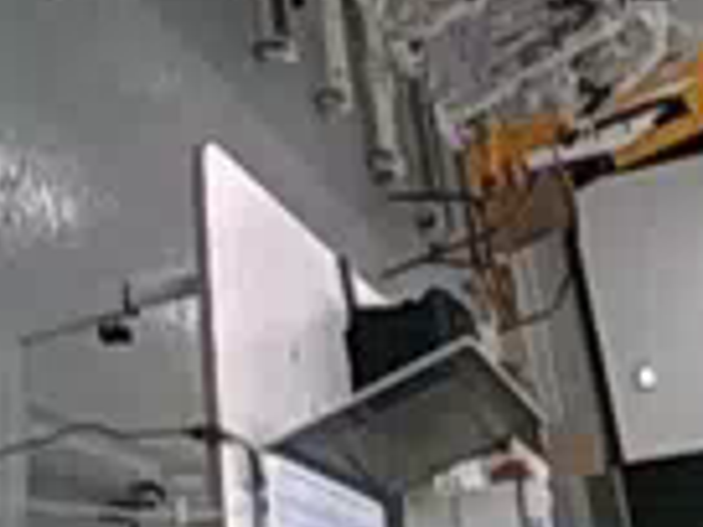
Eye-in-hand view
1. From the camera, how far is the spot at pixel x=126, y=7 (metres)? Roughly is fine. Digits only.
2.7
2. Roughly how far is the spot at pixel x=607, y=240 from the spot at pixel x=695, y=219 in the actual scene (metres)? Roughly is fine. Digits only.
0.7
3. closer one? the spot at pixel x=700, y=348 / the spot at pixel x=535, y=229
spot at pixel x=535, y=229
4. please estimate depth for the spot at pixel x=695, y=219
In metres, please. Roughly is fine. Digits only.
9.4
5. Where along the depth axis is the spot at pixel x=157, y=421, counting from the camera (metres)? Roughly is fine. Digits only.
2.5
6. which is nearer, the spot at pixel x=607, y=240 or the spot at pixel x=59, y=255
spot at pixel x=59, y=255
